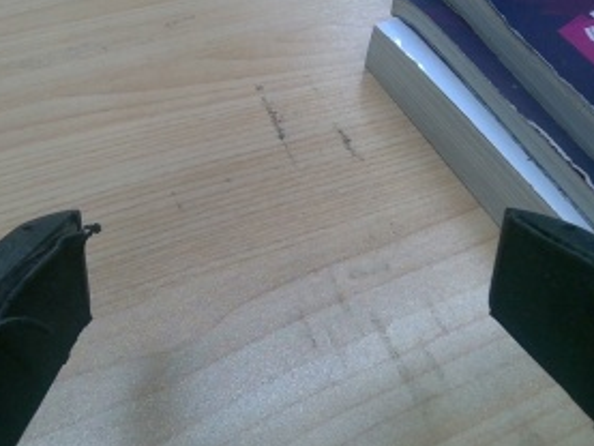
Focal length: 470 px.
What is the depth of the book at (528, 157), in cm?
13.4
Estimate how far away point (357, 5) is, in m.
0.212
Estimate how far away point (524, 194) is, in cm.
13.1
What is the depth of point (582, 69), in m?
0.131
